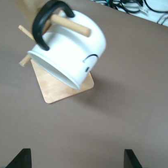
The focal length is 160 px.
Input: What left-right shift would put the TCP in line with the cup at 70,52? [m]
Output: The off-center distance of the cup at 70,52 from the gripper centerline is 0.012 metres left.
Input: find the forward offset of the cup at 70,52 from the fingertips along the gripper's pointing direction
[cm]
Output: Measured along the approach axis, the fingertips are short of the cup at 70,52 by 5.5 centimetres.
